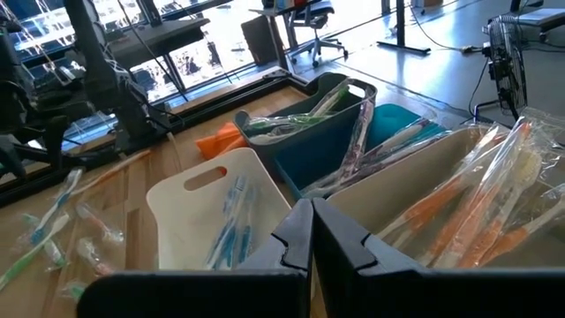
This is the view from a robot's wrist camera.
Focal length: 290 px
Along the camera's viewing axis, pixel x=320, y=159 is 15 inches out.
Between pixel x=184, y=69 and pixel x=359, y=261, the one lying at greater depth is pixel x=184, y=69.
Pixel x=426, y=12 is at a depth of 153 inches.
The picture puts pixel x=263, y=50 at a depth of 136 inches.
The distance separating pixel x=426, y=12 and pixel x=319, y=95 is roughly 168 inches.
